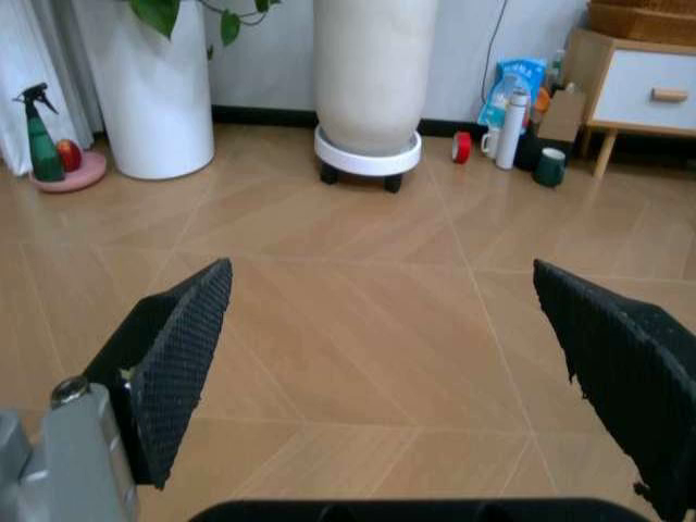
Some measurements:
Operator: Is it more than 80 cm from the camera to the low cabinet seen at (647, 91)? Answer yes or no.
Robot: yes
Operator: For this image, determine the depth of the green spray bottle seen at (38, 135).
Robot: 106.0 cm
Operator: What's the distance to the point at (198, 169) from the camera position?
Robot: 126.7 cm
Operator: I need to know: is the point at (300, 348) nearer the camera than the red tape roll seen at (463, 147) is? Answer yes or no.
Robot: yes
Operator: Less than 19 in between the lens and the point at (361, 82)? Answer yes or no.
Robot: no
